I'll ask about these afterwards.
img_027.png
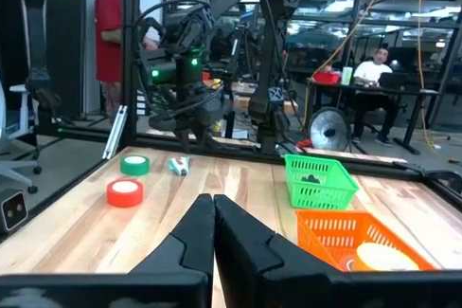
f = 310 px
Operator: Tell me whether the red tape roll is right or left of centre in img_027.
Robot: left
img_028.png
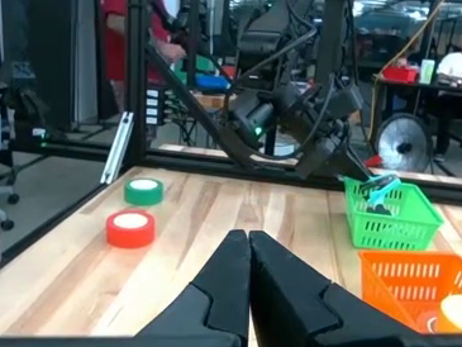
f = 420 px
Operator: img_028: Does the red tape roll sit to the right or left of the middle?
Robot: left
